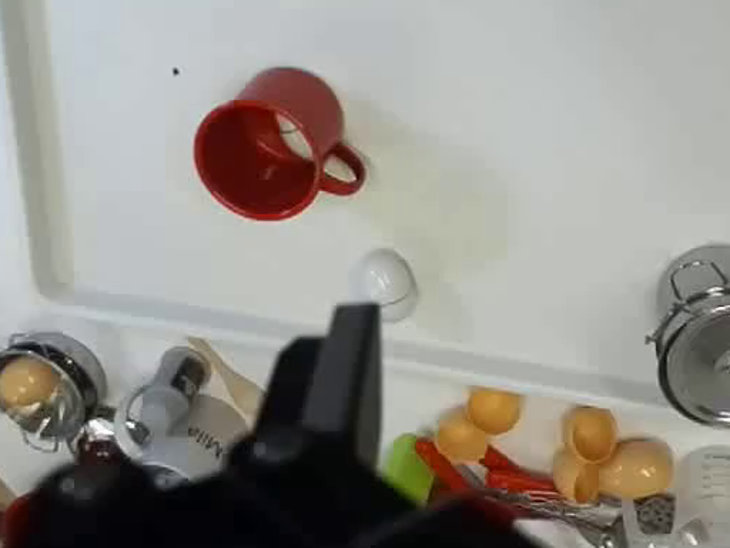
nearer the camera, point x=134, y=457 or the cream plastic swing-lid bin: no cream plastic swing-lid bin in this image
point x=602, y=73 depth (from camera): 694 millimeters
